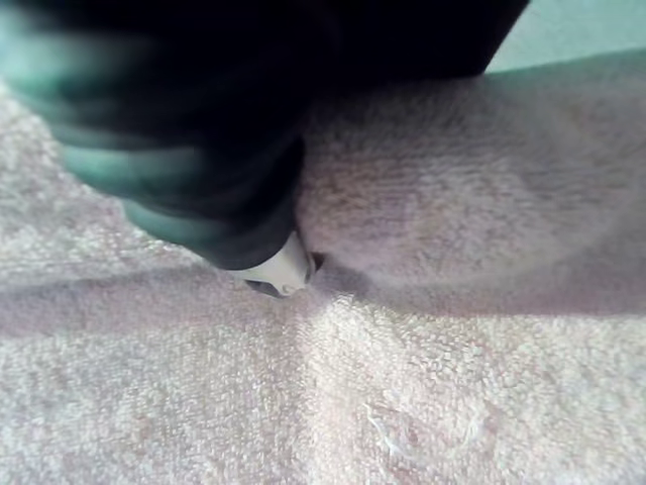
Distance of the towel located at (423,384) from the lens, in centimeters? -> 10.6cm
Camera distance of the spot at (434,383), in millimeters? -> 105mm
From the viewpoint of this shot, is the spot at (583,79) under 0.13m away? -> yes
